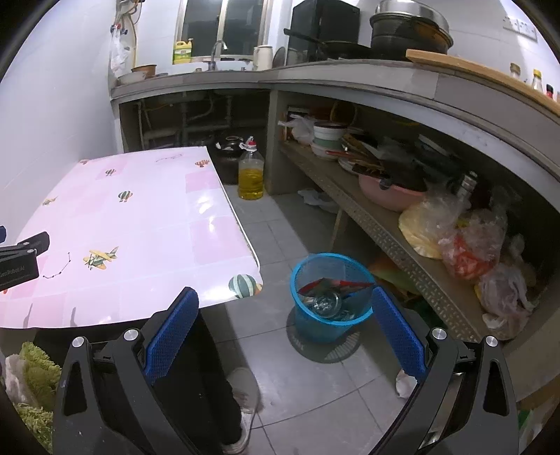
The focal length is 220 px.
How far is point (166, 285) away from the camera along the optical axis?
0.192 m

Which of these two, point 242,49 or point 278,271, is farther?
point 242,49

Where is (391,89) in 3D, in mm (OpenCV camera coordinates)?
(219, -292, 328)

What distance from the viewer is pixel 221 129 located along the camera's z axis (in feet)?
4.632

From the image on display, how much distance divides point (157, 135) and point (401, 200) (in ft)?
5.296

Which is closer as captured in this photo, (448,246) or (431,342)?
(431,342)

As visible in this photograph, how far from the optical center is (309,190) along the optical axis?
4.181 feet

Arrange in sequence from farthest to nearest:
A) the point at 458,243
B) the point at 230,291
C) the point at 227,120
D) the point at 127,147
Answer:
the point at 227,120 → the point at 127,147 → the point at 458,243 → the point at 230,291

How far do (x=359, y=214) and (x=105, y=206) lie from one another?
2.011ft

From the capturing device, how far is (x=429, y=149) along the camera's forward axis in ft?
1.933

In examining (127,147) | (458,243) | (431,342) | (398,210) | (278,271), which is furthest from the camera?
(127,147)

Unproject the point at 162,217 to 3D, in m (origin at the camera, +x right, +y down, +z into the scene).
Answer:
(-0.172, -0.022, 0.272)

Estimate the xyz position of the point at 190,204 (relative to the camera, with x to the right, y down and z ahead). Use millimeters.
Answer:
(-140, -43, 302)

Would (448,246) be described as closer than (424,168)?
Yes

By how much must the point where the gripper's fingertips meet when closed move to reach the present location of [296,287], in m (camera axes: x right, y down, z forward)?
(0.032, 0.107, 0.419)

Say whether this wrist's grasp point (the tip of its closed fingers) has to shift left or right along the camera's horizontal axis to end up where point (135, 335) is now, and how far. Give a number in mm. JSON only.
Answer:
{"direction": "left", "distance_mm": 59}

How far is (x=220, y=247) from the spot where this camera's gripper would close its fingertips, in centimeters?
13.7

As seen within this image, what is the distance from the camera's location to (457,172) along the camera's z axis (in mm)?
528

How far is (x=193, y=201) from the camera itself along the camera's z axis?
12.08 inches

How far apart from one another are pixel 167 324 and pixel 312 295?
0.442m

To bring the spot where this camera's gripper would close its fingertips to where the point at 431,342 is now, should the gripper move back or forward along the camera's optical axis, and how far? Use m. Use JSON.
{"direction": "back", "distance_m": 0.068}

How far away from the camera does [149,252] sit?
22.1cm

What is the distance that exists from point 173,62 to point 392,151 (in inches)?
65.46

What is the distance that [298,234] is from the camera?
98.1 centimetres

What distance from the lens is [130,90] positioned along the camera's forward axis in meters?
0.787

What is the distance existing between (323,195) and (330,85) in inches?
29.42

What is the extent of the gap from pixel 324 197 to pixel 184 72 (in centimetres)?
143.8
